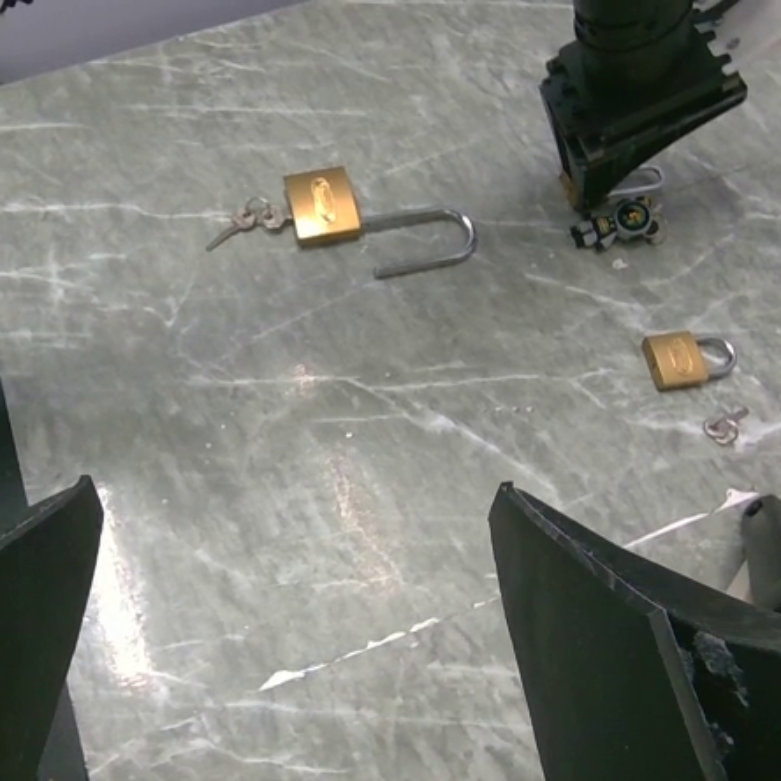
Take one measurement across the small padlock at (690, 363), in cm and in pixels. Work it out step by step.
Actual size ≈ 3.6 cm
Endpoints: (686, 332), (694, 384)
Size in pixels = √((694 − 686)² + (384 − 332)²) = 53 px
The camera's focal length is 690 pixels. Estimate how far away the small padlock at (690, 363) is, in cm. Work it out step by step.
Depth = focal length × actual size / size in pixels = 690 × 3.6 / 53 = 46.9 cm
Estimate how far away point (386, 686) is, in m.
0.39
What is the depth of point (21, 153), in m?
0.53
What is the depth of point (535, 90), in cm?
55.0
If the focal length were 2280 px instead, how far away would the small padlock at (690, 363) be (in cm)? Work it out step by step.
Depth = focal length × actual size / size in pixels = 2280 × 3.6 / 53 = 154.9 cm
